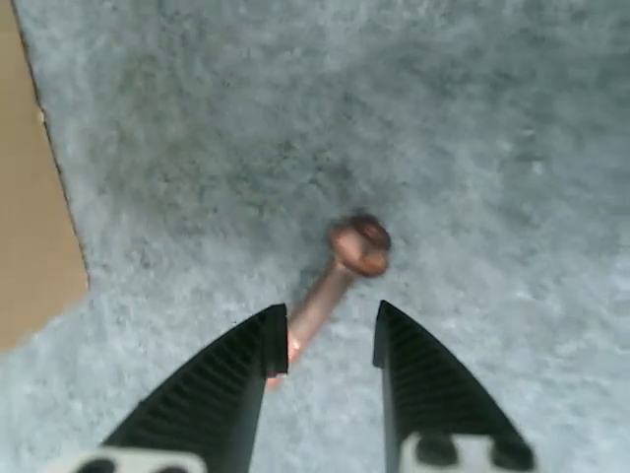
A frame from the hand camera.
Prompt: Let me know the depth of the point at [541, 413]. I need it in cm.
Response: 14.7 cm

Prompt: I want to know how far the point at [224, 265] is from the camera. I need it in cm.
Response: 15.4 cm

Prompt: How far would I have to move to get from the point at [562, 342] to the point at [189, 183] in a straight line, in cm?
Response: 12.7 cm

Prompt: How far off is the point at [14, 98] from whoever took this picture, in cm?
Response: 13.8 cm

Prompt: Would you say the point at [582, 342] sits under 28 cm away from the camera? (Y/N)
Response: Y

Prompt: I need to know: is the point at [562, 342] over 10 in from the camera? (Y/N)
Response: N

